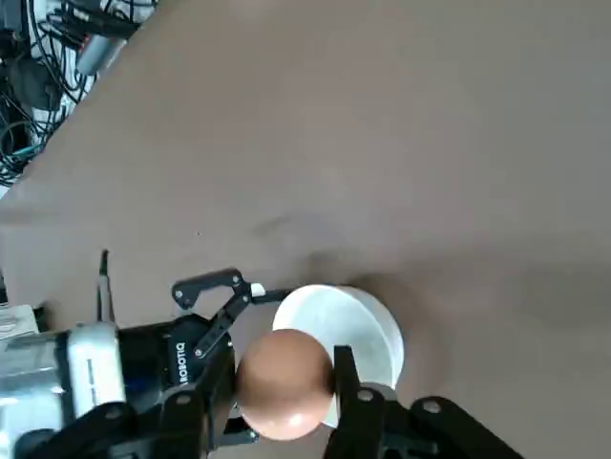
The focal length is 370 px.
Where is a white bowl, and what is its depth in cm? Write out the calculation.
Location: (340, 316)
Opposite edges: (291, 293), (403, 361)
Size in pixels = sqrt((403 - 291)**2 + (361 - 293)**2) = 131 px
True size ~ 10.2 cm
Distance from the camera = focal length * true size / size in pixels = 370 * 10.2 / 131 = 28.8 cm
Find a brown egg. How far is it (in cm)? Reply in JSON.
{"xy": [284, 370], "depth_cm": 14.7}
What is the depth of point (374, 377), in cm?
27.7
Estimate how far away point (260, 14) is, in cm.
36.5
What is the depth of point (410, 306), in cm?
29.3
